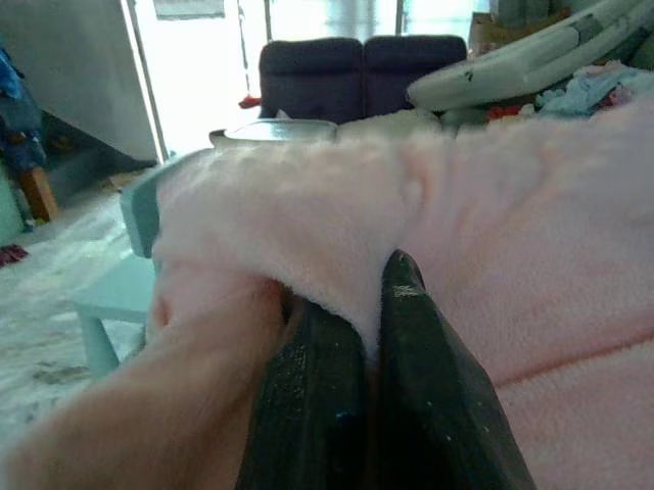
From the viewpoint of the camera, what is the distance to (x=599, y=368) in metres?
0.082

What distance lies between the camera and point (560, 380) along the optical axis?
0.267ft

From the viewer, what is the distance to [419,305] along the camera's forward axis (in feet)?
0.223

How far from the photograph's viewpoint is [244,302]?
88 mm

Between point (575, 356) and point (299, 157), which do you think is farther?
point (299, 157)

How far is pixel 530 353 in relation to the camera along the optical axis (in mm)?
87

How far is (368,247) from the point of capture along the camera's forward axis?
3.19 inches

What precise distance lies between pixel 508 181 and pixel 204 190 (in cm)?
8.5

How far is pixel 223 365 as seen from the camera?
0.077 m

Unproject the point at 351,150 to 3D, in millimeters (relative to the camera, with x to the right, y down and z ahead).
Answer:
(5, -27, 118)

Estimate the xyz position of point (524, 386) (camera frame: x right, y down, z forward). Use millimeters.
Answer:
(38, 28, 82)

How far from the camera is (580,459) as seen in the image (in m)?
0.071

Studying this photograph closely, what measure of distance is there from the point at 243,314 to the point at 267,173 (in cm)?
3.6

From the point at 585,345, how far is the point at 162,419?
0.082m

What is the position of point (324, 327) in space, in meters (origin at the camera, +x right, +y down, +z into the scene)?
(-0.001, 0.013, 0.067)

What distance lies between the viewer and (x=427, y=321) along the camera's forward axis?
0.216ft

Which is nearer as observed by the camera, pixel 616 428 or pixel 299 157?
pixel 616 428

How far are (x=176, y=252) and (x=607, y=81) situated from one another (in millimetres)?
1395
